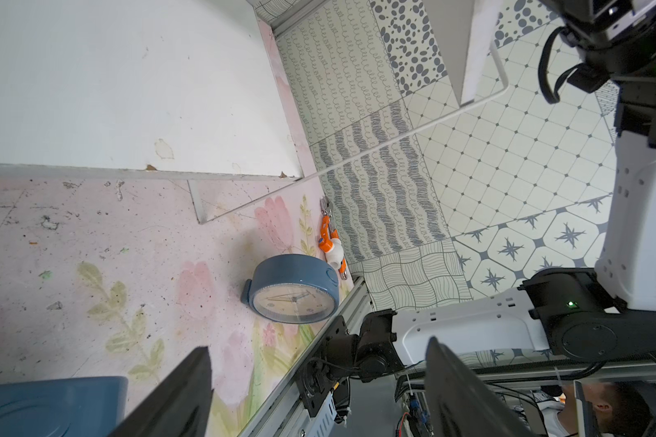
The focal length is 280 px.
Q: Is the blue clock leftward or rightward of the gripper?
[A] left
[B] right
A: [A] left
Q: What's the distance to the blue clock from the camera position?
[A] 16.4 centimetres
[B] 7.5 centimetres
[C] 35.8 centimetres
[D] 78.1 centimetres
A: [C] 35.8 centimetres
